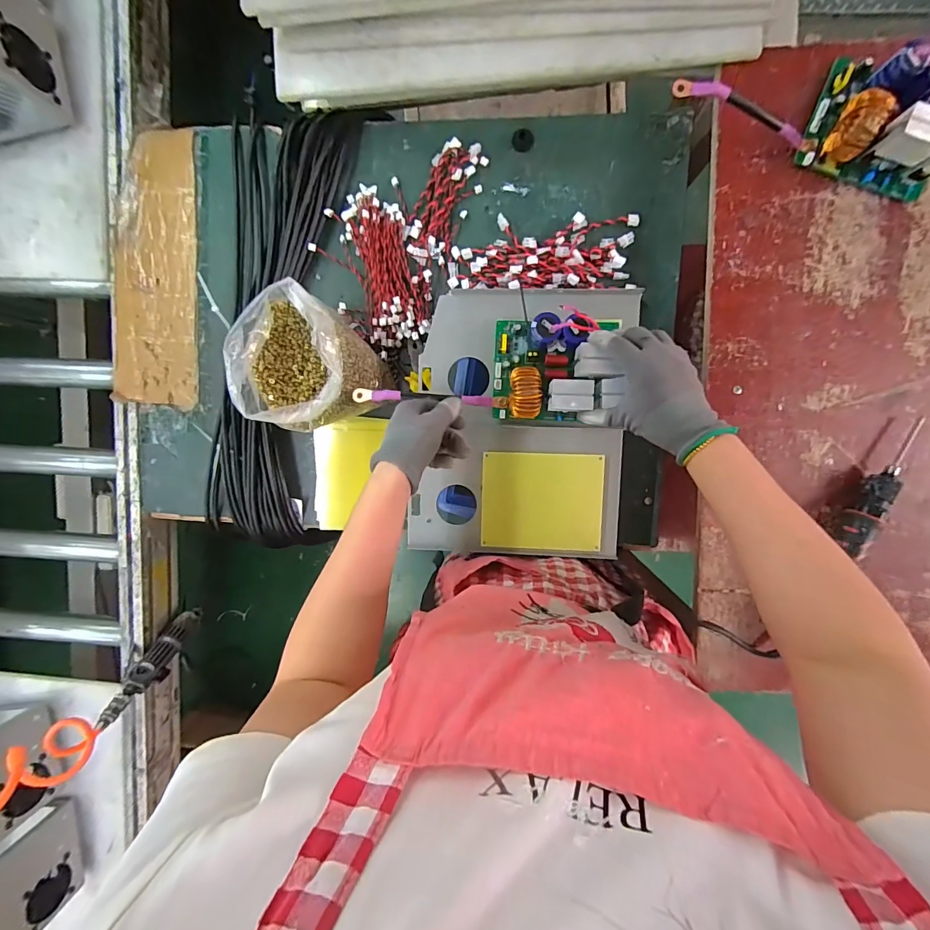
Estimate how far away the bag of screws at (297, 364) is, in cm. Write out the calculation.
Opposite edges: (255, 296), (368, 410)
Physical span ≈ 21.6 cm
Span in pixels = sqrt((368 - 255)^2 + (410 - 296)^2) = 161 px
Focal length ≈ 420 px
Distance from the camera = focal length * physical span / span in pixels = 420 * 21.6 / 161 = 56.3 cm
